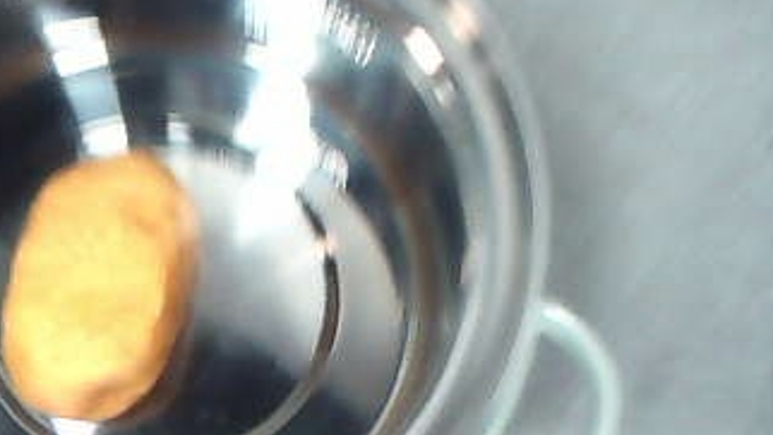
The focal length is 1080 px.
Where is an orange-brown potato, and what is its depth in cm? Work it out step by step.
Location: (102, 284)
Opposite edges: (76, 419), (123, 151)
Apparent span = √((123 - 76)² + (419 - 151)²) = 272 px
Real span ≈ 8.6 cm
Distance from the camera = focal length × real span / apparent span = 1080 × 8.6 / 272 = 34.1 cm
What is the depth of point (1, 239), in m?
0.395
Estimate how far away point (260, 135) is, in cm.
41.3
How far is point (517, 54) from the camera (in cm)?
47.5
